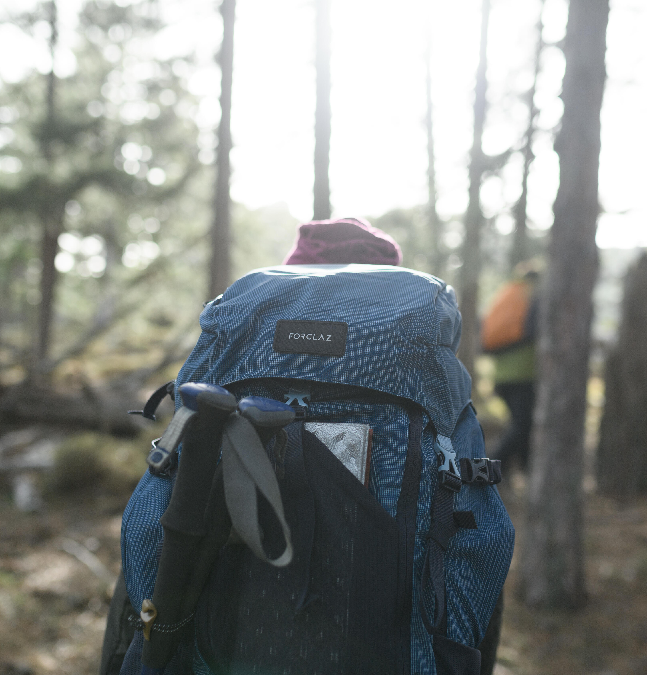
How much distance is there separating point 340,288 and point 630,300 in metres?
5.24

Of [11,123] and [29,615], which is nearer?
[29,615]

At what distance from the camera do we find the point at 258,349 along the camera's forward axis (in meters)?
1.35

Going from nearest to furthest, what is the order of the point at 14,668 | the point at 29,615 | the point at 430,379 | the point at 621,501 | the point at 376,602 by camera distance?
the point at 376,602 → the point at 430,379 → the point at 14,668 → the point at 29,615 → the point at 621,501

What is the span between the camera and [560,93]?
350 centimetres

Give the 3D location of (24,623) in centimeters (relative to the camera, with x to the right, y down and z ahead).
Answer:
(-193, 185, 330)

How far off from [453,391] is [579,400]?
2383 millimetres

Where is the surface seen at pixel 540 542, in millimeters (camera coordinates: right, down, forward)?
(1474, 1394, 3461)

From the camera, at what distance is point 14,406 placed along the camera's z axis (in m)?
7.93

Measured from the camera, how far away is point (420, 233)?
984 centimetres

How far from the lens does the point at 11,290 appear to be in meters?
21.7

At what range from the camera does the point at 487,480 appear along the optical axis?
4.40ft

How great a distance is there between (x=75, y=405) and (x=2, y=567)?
4114mm

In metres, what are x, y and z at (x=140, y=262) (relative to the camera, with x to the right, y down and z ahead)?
(-4.67, -1.92, 13.02)

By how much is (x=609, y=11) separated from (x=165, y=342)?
54.7 ft

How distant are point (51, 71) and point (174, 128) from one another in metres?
6.05

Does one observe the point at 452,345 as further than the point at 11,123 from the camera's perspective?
No

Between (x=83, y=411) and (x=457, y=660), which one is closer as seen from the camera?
(x=457, y=660)

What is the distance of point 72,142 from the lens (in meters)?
10.9

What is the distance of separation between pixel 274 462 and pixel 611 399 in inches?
209

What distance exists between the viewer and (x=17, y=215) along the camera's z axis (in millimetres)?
10250

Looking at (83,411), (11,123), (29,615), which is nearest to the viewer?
(29,615)

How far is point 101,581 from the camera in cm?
388
